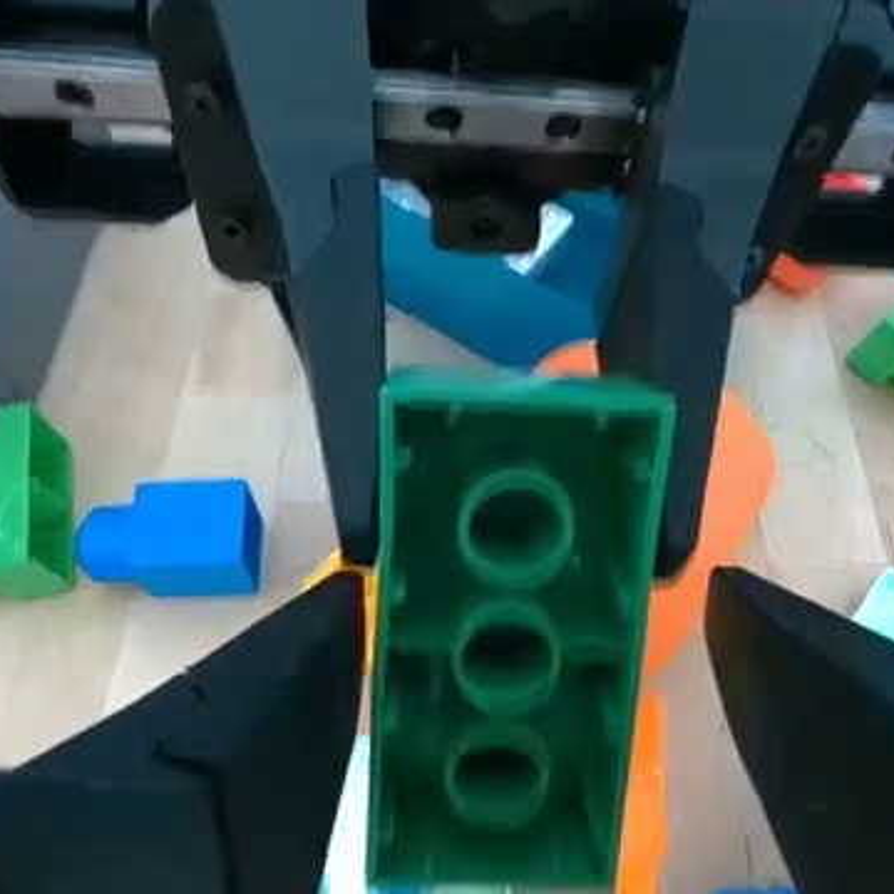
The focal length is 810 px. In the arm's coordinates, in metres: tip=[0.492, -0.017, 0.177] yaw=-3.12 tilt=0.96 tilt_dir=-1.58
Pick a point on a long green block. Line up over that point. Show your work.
Long green block: at (512, 624)
Going straight down, the gripper lands at: (530, 595)
Gap right in the image ~ -0.004 m
Gap up in the image ~ -0.008 m
Image right, in the arm's axes = (cos(yaw), sin(yaw)) = (cos(-3.12), sin(-3.12)) = (-1.000, -0.022)
Image up, in the arm's axes = (-sin(yaw), cos(yaw)) = (0.022, -1.000)
Move = gap right * image right + gap up * image up = -0.004 * (-1.000, -0.022) + (-0.008) * (0.022, -1.000) = (0.004, 0.008) m
Target = tip + move = (0.492, -0.017) + (0.004, 0.008) = (0.496, -0.009) m
Length of the move = sqrt(0.004**2 + 0.008**2) = 0.009 m
Already lined up (within 0.02 m)? 0.009 < 0.02, so yes
